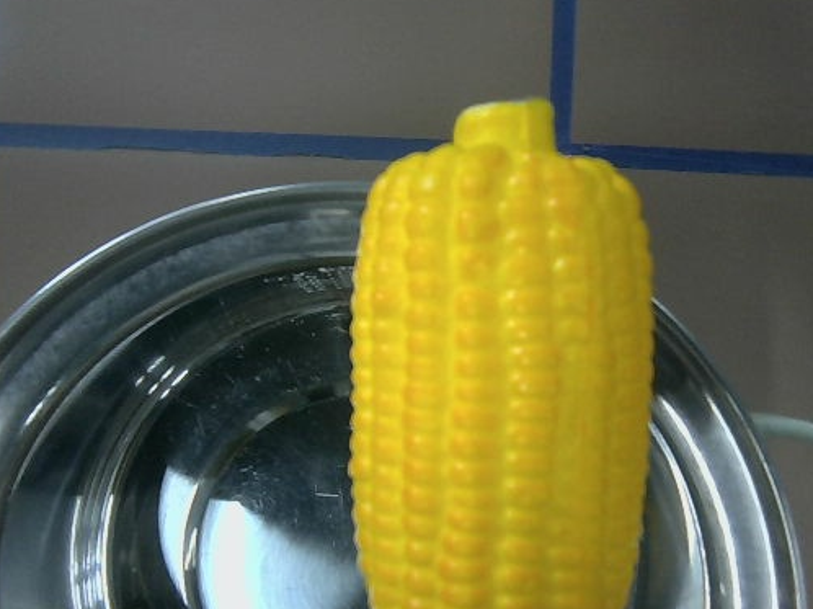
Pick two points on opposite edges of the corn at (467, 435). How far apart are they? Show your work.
Real size ≈ 4.8 cm
Endpoints: (354, 433), (647, 439)
Size in the image = √((647 - 354)² + (439 - 433)²) = 293 px
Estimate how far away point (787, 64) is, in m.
0.330
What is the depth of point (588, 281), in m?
0.113
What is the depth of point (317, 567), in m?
0.289
